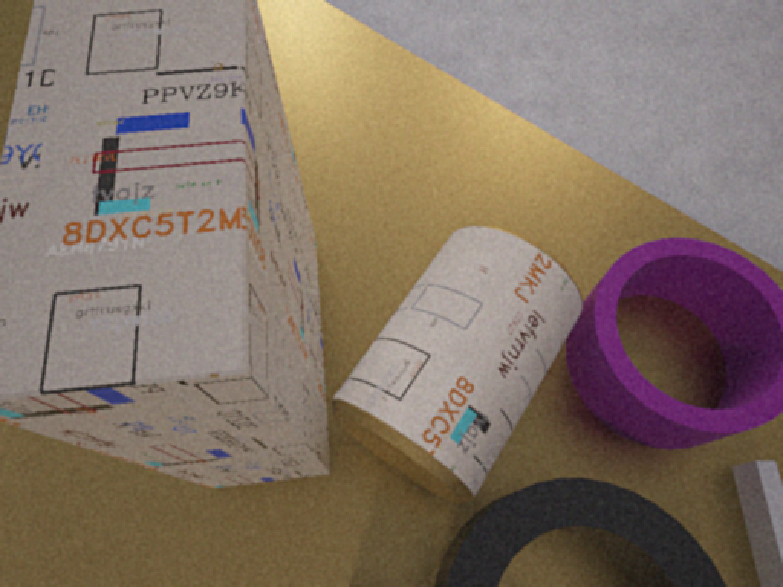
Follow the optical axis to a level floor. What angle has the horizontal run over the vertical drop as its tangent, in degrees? 24
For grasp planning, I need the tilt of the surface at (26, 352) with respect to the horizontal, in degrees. 0
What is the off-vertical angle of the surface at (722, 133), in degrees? 90
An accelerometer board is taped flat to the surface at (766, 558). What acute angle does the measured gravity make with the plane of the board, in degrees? 0
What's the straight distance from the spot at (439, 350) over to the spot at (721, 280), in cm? 16
